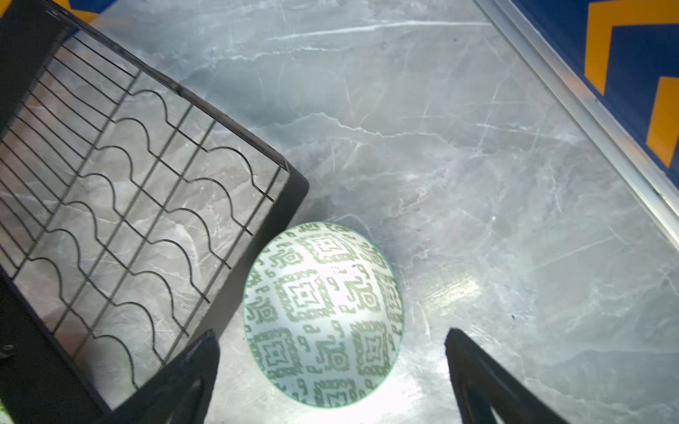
> I'd like the distance from the camera to the point at (x=533, y=212).
202 millimeters
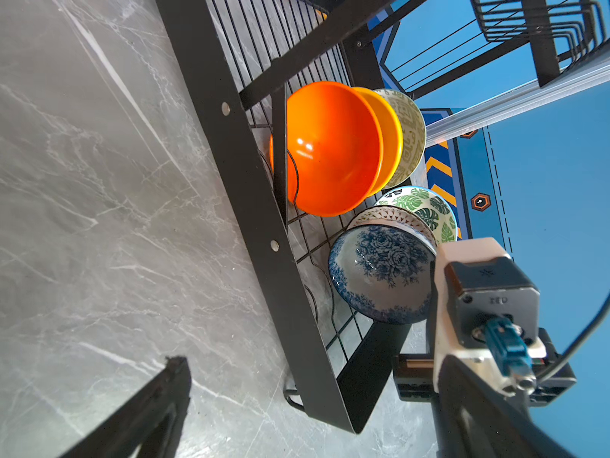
> I'd like the distance from the camera to the point at (x=296, y=174).
270 millimeters
